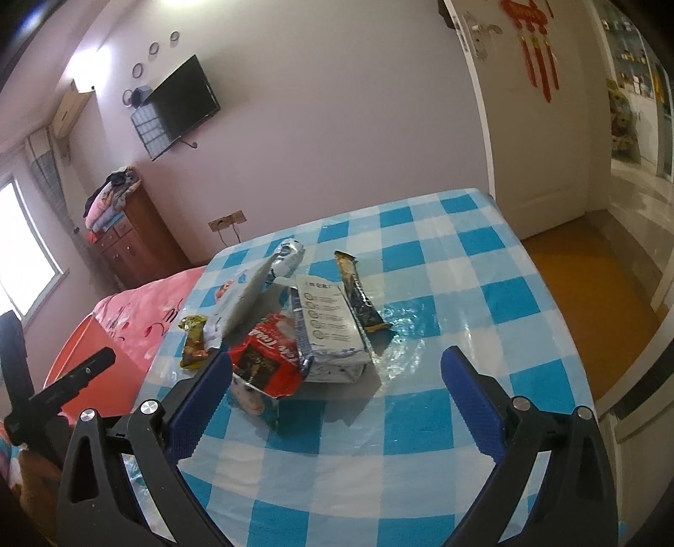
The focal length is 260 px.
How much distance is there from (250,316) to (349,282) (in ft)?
0.409

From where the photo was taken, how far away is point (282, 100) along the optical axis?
1.133 m

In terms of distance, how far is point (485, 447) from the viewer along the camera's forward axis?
6.1 centimetres

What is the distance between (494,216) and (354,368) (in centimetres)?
31.2

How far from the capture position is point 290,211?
1.615 m

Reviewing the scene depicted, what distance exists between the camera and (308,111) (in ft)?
3.832

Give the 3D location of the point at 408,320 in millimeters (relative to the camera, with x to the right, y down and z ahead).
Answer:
(73, 44, 265)

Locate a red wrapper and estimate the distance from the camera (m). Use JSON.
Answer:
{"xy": [270, 358], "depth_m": 0.214}

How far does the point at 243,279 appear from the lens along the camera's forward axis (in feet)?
1.034

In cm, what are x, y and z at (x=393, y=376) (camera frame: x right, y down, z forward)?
(4.9, 9.0, 22.4)

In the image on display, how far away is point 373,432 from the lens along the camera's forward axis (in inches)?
7.43

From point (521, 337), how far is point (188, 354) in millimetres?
394

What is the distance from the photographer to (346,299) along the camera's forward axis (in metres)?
0.317

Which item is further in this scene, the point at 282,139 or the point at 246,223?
the point at 246,223

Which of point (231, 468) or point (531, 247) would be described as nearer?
point (231, 468)

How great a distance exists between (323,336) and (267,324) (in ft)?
0.199

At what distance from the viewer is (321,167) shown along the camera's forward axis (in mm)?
1387

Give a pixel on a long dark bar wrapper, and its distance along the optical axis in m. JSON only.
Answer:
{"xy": [362, 295], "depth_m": 0.282}

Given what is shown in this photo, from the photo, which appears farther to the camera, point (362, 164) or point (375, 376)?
point (362, 164)
